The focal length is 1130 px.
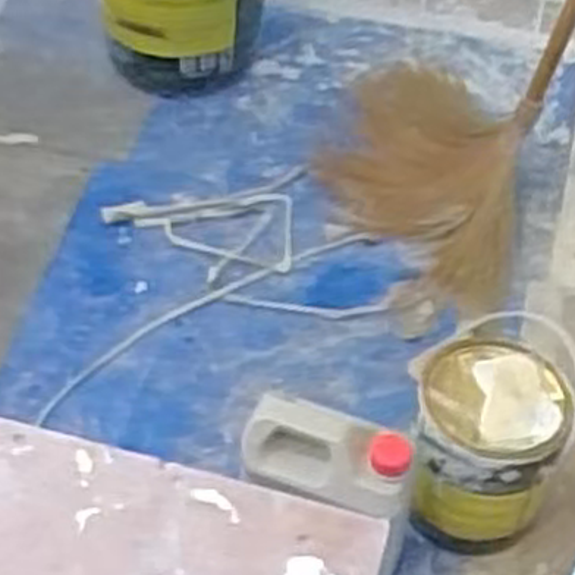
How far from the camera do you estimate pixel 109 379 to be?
1.463 metres

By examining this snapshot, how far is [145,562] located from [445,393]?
2.123ft

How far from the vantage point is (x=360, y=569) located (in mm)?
654

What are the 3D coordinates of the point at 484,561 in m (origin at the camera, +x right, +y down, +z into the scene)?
(0.227, 0.317, 1.322)

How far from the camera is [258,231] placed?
5.415 ft

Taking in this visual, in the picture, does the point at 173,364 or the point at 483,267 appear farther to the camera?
the point at 483,267

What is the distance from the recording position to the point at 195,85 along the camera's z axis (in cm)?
177.5

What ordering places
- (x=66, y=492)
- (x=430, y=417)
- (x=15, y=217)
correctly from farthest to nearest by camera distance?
(x=15, y=217)
(x=430, y=417)
(x=66, y=492)

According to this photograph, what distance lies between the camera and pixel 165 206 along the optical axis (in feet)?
5.472

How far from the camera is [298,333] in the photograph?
1.526m

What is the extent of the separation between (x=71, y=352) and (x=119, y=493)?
0.848 metres

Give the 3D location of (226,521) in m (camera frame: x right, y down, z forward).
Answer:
(-0.036, 0.140, 0.669)

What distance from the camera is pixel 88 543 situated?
2.145 ft

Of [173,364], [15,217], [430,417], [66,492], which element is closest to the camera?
[66,492]

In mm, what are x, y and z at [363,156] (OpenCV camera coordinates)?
(116, -203, 1776)

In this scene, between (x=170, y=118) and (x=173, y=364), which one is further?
(x=170, y=118)

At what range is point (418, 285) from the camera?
5.206ft

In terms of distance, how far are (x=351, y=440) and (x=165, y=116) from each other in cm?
81.7

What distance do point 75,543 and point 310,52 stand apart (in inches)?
55.18

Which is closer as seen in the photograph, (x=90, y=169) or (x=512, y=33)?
(x=90, y=169)

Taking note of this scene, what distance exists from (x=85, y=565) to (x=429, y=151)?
4.066 feet

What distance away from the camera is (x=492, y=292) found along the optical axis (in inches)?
64.99

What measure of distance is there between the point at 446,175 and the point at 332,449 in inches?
27.77
